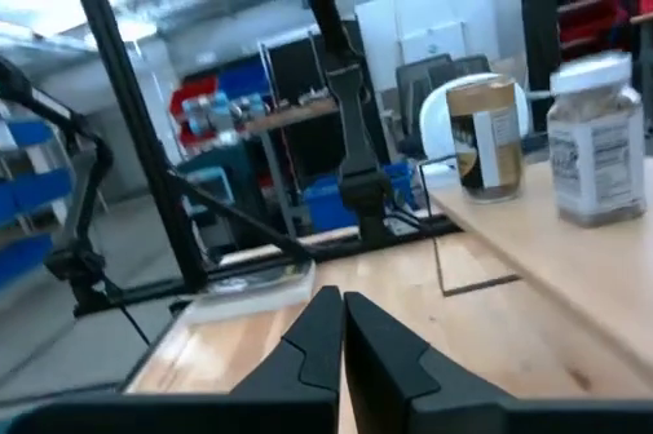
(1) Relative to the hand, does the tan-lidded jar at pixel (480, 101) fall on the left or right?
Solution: Right.
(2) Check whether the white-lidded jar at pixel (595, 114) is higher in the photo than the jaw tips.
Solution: Yes.
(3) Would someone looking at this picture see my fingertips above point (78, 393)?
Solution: Yes.
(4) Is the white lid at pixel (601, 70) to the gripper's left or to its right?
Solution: Right.
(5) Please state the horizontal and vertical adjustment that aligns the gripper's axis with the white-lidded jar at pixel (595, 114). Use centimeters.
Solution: Right 17.6 cm, up 3.6 cm.
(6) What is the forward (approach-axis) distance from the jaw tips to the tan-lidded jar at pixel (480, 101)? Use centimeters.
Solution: 29.3 cm.
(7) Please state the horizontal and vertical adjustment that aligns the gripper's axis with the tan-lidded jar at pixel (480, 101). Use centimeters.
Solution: Right 14.5 cm, up 3.8 cm.
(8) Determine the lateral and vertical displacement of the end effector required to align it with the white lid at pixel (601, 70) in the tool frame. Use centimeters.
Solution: Right 17.4 cm, up 6.2 cm.
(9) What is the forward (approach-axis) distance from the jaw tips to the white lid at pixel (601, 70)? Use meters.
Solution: 0.183 m.
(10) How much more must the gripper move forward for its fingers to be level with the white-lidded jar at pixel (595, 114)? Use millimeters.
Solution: 182 mm.
